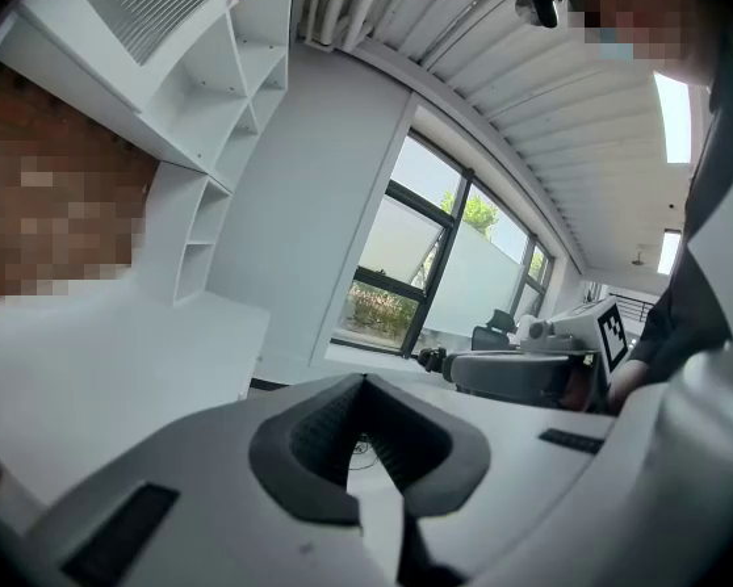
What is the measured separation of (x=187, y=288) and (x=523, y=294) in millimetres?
3967

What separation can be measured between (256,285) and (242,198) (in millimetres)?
550

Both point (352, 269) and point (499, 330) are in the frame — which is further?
point (499, 330)

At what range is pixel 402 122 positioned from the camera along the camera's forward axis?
1.220 meters

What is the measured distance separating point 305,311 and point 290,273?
28.1 cm

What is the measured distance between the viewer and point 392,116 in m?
1.185

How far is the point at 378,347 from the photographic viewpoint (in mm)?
1934

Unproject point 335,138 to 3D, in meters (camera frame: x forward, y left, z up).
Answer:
(1.104, 0.208, 1.046)

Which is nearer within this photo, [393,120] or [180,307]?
[180,307]

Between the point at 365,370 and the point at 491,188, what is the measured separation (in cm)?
247.0

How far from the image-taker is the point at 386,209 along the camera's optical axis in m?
1.688

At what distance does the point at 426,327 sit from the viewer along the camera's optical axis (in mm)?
2122

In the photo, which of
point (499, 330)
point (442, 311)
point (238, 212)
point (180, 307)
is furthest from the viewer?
point (442, 311)

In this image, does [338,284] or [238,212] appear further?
[338,284]

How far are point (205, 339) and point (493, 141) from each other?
2528mm

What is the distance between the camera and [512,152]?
4.988ft

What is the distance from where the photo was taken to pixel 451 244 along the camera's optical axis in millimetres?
1938

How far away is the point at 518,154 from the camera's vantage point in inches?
61.26

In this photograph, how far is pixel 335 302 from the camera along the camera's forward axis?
1.389 meters

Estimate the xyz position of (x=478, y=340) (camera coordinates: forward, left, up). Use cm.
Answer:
(170.0, -105.2, -45.4)

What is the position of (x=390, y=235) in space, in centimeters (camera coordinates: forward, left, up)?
(177.0, -22.6, 53.5)

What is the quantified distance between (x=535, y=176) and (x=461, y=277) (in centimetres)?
160.0

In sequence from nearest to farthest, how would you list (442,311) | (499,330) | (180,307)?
(180,307)
(499,330)
(442,311)
